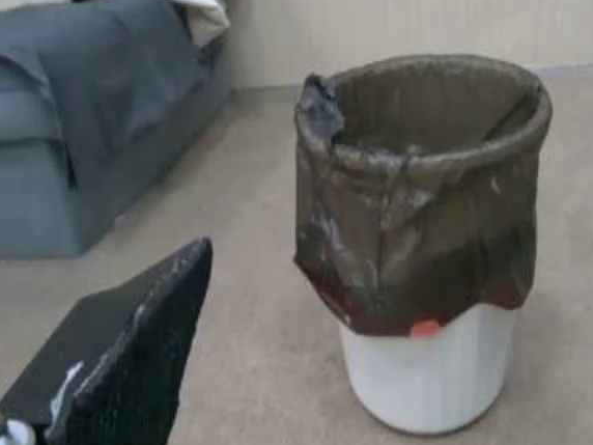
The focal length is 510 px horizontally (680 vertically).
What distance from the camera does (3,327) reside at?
2.686 ft

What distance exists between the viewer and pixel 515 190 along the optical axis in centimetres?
42.0

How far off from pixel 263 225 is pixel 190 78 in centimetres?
40.3

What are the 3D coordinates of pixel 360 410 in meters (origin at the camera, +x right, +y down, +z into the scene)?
(0.073, 0.157, 0.559)

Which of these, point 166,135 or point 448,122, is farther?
point 166,135

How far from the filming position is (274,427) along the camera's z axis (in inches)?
22.16

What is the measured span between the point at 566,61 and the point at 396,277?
1197 millimetres

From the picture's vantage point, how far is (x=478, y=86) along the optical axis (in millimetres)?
565

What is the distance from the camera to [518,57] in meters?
1.380

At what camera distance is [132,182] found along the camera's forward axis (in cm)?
107.9

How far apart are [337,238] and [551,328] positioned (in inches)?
12.80

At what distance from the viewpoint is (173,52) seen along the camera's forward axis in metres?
1.143

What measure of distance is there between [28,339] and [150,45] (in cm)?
49.5

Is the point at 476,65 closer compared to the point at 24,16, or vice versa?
the point at 476,65

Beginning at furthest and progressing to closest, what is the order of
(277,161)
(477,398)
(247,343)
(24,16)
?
(277,161)
(24,16)
(247,343)
(477,398)

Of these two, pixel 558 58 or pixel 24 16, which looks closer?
pixel 24 16

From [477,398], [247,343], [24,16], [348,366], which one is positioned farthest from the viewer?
[24,16]

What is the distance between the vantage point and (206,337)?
0.716 meters

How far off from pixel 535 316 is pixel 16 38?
2.706 ft

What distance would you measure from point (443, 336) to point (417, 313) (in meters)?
0.034

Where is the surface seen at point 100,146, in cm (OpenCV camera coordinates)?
(-33.3, -9.6, 94.4)

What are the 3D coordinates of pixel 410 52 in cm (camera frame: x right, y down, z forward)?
(32.6, -35.9, 143.6)

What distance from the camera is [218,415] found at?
0.595 meters
